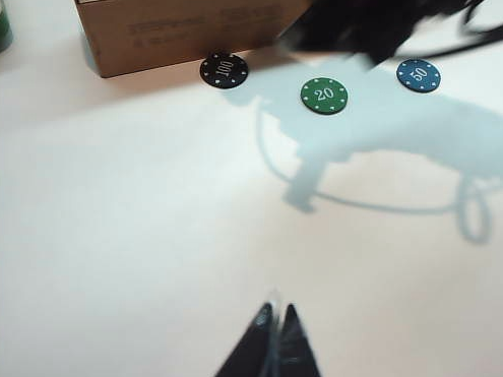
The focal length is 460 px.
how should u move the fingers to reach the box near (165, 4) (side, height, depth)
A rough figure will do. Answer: left by 11 centimetres; up by 0 centimetres; forward by 27 centimetres
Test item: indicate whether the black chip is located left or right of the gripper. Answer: left
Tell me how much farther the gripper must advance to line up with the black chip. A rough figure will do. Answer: 29 centimetres
